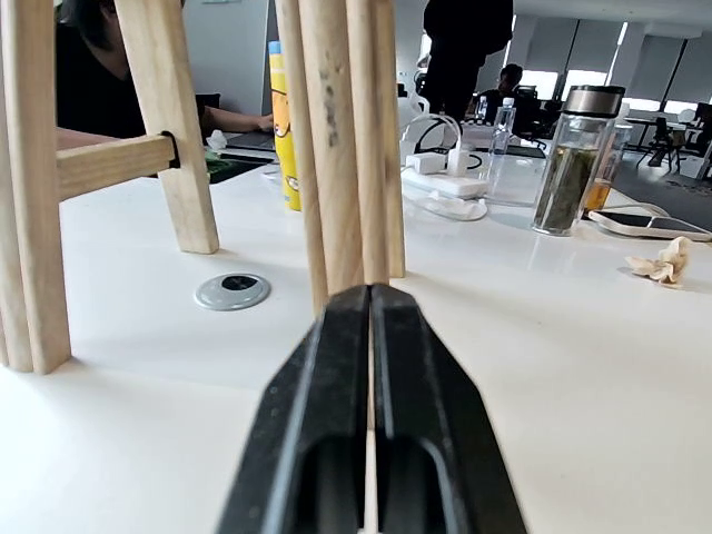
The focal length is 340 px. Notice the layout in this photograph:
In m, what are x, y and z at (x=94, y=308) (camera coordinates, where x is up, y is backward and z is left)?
(-0.018, -0.251, 0.198)

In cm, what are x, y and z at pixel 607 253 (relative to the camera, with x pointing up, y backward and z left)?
(4.0, -42.6, -31.1)

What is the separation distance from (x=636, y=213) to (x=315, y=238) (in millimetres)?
658

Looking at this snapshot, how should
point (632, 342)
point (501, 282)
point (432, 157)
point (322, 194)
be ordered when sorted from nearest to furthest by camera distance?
point (322, 194) < point (632, 342) < point (501, 282) < point (432, 157)

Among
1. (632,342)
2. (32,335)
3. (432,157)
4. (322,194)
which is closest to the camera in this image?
(322,194)

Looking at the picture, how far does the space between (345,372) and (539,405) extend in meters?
0.180

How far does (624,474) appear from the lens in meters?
0.163

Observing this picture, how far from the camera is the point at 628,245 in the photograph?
0.456m

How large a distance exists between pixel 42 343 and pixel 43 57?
0.143 meters

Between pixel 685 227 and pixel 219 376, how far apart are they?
66.4 centimetres

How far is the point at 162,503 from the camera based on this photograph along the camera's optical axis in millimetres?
134

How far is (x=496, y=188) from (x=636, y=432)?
1.998 feet

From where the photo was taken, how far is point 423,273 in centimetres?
34.1

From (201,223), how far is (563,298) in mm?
348

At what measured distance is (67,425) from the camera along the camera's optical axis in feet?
0.530

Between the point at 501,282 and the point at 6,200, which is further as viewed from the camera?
the point at 501,282

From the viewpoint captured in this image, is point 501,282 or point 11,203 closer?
point 11,203

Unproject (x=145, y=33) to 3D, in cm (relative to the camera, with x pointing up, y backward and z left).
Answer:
(18.1, -24.2, 15.6)

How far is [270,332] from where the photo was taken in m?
0.241

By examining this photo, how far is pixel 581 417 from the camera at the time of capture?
0.631ft

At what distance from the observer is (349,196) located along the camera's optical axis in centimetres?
13.3

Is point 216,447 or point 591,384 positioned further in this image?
point 591,384

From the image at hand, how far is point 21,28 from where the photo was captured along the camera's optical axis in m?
0.137
